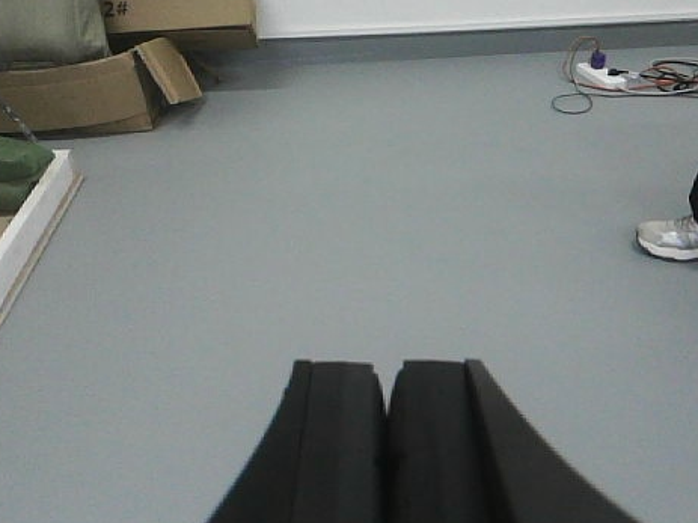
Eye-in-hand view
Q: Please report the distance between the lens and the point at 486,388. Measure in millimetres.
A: ~121 mm
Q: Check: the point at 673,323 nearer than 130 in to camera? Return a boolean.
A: True
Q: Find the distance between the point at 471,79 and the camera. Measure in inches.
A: ~105.5 in
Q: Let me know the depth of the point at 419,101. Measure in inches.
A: ~99.6 in
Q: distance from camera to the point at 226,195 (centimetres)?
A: ~205.0 cm
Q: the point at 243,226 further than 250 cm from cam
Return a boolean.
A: False
